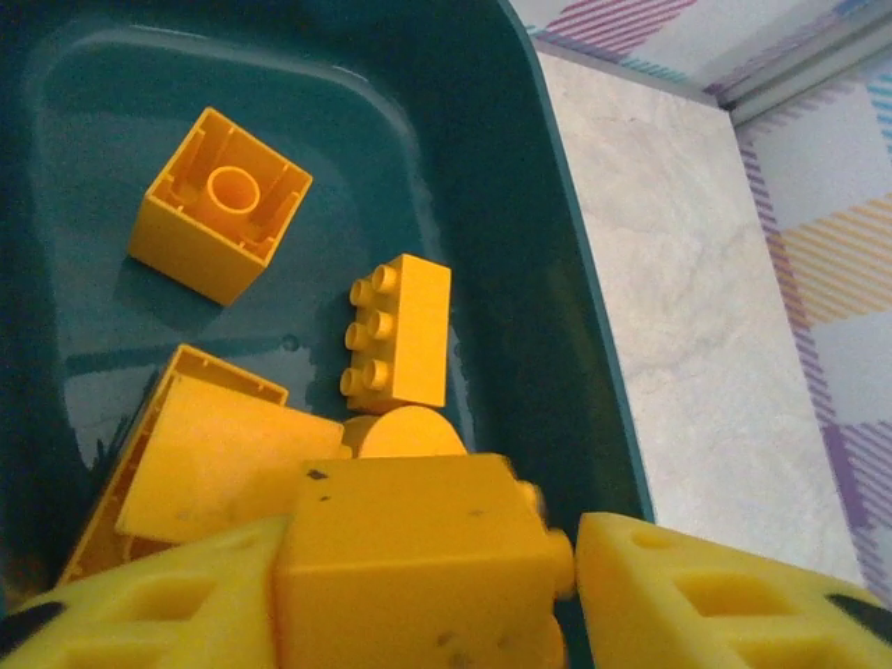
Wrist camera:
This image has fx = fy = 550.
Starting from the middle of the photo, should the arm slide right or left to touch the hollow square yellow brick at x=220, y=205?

left

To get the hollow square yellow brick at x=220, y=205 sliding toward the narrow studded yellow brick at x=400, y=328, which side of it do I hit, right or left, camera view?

left

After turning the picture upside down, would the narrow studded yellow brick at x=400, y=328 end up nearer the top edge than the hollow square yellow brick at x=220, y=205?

yes

